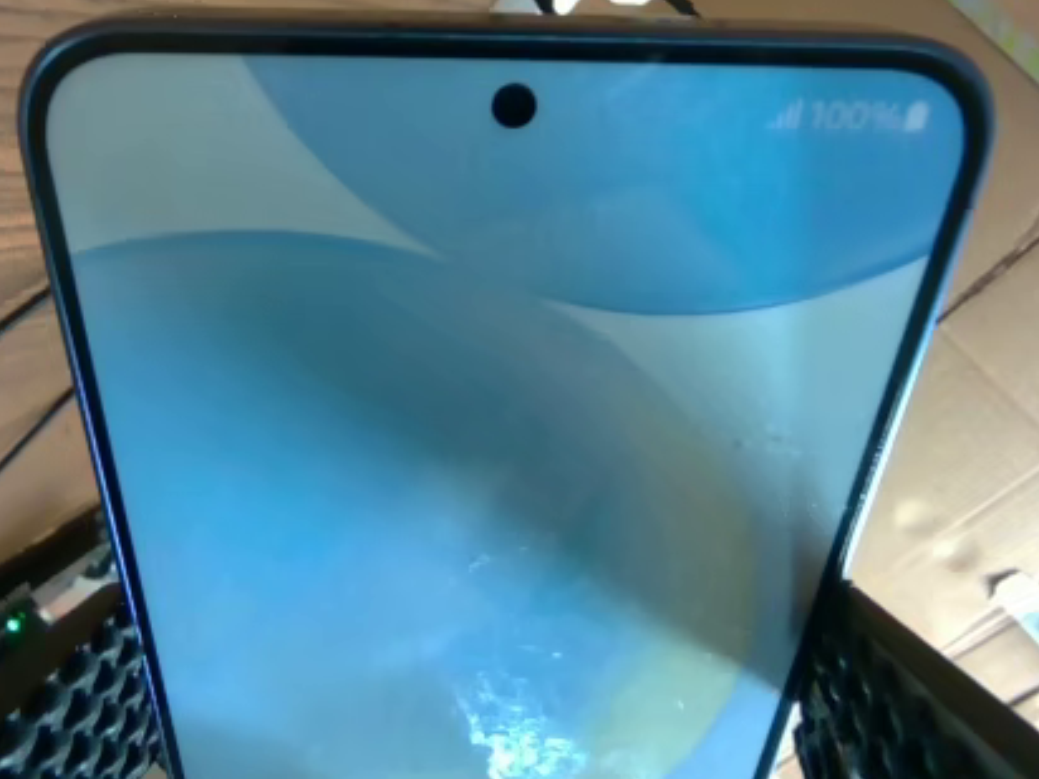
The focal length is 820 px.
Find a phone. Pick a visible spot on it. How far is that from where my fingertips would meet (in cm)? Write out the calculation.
Where the fingertips would meet: pixel (443, 631), depth ≈ 9.5 cm
Phone: pixel (500, 442), depth ≈ 7.6 cm
Forward = object depth - fingertip depth = 7.6 - 9.5 = -1.9 cm
Right of the fingertips ≈ 0.5 cm
Down from the fingertips ≈ -2.4 cm
Distance = √(forward² + right² + down²) = √((-1.9)² + 0.5² + (-2.4)²) = 3.1 cm
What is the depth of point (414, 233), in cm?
6.5
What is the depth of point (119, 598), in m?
0.089
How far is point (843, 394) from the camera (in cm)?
7.3
